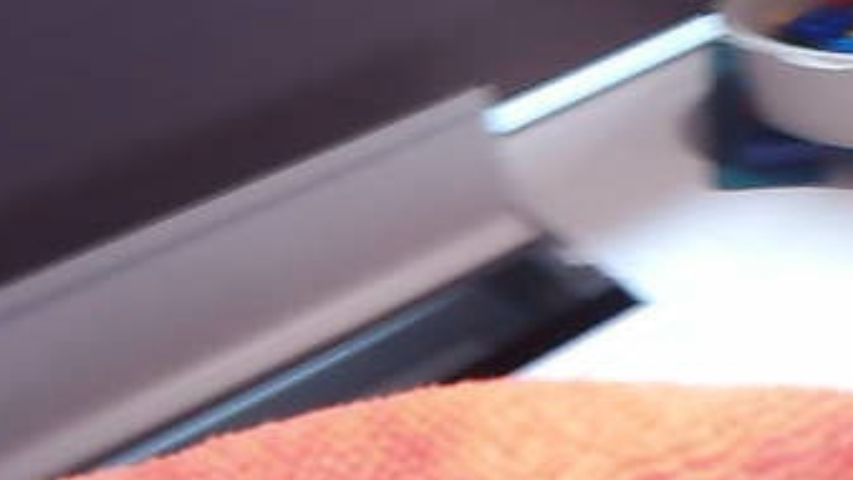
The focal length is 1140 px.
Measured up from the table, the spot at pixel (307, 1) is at 9.3 cm.
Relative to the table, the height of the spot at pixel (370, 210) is 2.8 cm.
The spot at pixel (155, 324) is 2.4 cm above the table.
